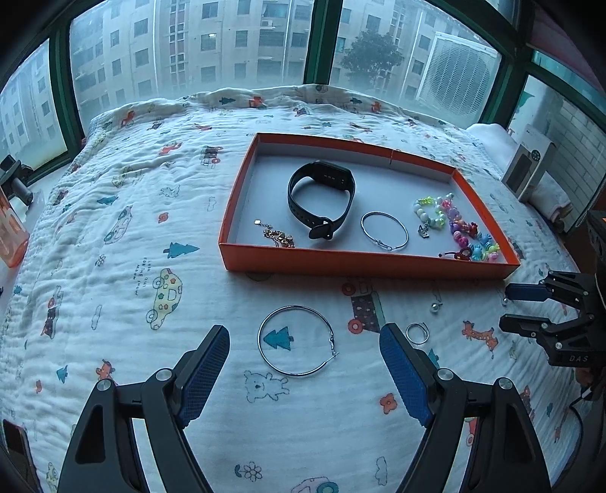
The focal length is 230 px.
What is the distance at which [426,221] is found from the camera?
229mm

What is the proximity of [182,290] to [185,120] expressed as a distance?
0.35 m

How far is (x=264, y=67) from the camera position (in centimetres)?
36.3

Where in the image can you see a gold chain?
[278,236]

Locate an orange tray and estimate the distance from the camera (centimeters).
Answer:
(364, 264), 16.5 centimeters

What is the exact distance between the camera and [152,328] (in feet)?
0.44

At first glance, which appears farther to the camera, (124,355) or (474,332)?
(474,332)

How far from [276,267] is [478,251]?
214mm

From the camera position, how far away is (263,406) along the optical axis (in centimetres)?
11.8

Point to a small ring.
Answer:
(417, 333)

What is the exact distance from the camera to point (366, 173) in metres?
0.28

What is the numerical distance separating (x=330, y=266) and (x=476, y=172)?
457 mm

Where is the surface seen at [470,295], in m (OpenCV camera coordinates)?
(0.161, 0.031, 0.181)

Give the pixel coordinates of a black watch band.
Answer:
(322, 199)

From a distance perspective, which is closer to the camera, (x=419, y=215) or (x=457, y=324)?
(x=457, y=324)

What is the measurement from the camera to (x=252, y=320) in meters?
0.15

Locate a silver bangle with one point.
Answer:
[384,231]

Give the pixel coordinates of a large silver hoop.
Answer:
(296,340)

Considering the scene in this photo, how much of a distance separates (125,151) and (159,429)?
0.41 m

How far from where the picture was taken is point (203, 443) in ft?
0.32

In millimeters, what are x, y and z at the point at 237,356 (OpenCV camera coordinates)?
(-41, 58, 135)

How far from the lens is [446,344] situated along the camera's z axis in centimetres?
15.0

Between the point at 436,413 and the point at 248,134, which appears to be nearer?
the point at 436,413
